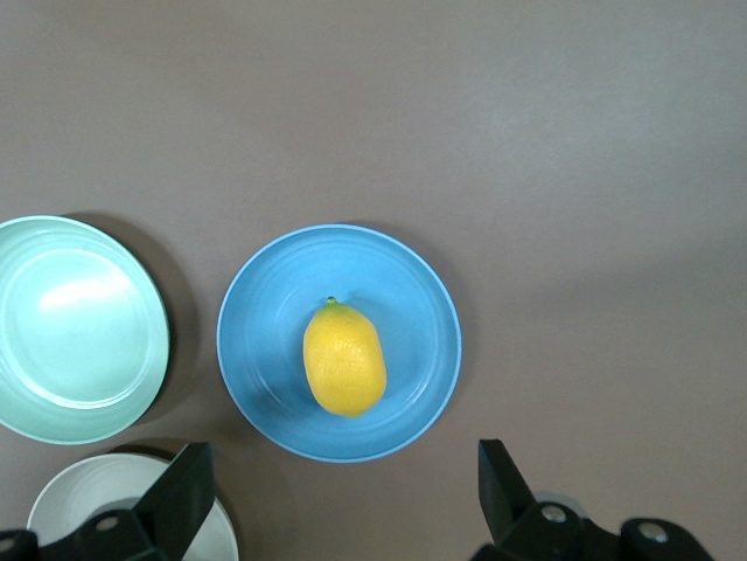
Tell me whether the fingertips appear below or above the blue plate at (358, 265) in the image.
In the image, the fingertips are below the blue plate at (358, 265).

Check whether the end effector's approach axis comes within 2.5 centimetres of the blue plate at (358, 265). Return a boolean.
false

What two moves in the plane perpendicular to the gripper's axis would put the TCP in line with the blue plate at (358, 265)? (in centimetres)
Aligning the claw with the blue plate at (358, 265) in the end effector's frame takes 0.1 centimetres left and 4.9 centimetres up.

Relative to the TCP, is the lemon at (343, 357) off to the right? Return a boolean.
false

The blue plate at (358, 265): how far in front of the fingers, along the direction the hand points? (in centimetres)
The blue plate at (358, 265) lies ahead of the gripper tips, along the gripper axis, by 20.9 centimetres.

